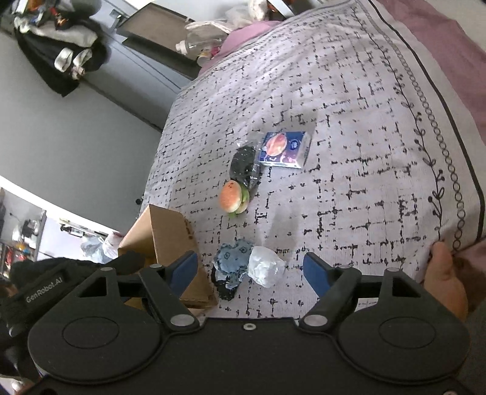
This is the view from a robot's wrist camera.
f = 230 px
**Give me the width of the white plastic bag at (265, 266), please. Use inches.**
about 1.8 in

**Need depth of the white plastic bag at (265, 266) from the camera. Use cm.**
about 25.6 cm

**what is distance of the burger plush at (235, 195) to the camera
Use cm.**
about 33.3 cm

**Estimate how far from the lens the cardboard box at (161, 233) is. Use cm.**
about 35.2 cm

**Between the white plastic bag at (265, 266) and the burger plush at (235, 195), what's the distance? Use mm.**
about 121 mm

